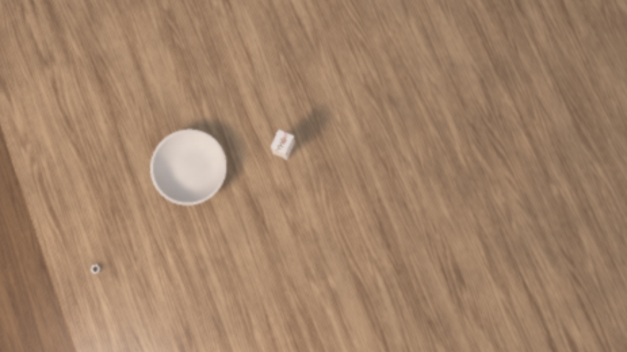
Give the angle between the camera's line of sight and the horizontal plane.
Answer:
84°.
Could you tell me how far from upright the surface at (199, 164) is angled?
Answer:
90°.
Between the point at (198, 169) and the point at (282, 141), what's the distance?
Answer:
5 inches.
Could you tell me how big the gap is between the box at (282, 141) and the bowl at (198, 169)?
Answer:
2 inches.
